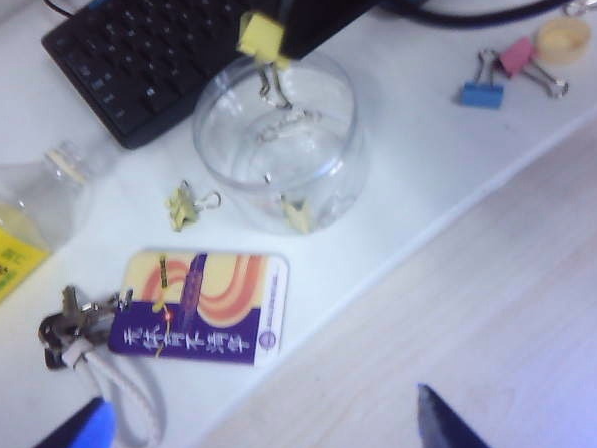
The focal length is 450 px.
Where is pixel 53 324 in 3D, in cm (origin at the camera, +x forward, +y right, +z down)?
(29.3, -15.5, 6.4)

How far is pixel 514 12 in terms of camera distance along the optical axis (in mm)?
330

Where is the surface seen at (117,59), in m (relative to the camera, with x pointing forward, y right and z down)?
(0.362, -0.142, -0.130)

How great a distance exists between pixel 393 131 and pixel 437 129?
29 millimetres

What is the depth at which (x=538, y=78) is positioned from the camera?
0.998 ft

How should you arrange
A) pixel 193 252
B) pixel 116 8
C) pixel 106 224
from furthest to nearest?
pixel 116 8, pixel 106 224, pixel 193 252

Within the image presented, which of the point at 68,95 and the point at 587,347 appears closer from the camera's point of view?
the point at 587,347

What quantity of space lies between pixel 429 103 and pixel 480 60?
0.049 m

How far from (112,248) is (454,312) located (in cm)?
24.5

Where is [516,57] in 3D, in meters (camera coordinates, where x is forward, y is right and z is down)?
(0.307, 0.148, -0.113)

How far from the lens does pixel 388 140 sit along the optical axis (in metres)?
0.313

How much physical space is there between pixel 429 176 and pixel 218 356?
0.572 feet

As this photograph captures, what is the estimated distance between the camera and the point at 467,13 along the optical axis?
34.0 cm

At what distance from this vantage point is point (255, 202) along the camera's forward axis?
272 millimetres

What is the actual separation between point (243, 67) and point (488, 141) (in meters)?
0.165

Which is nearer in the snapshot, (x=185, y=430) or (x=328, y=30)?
(x=328, y=30)

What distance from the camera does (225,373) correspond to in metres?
0.274

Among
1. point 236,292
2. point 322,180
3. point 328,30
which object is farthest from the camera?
point 236,292

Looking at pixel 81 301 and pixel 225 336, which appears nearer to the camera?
pixel 225 336

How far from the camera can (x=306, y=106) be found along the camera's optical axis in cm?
33.6

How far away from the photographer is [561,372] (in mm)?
287

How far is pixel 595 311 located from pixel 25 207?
1.230 ft

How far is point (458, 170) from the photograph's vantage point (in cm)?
29.4
